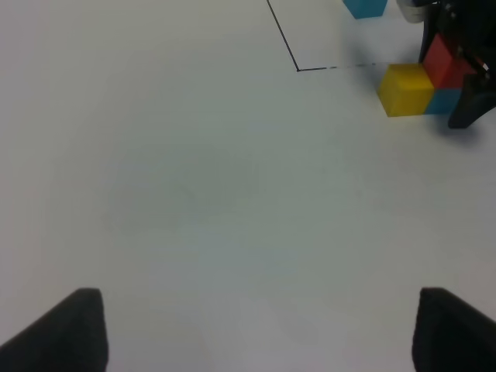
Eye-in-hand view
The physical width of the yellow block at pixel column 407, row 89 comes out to 57 mm.
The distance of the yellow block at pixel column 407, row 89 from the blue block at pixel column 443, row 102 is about 51 mm.
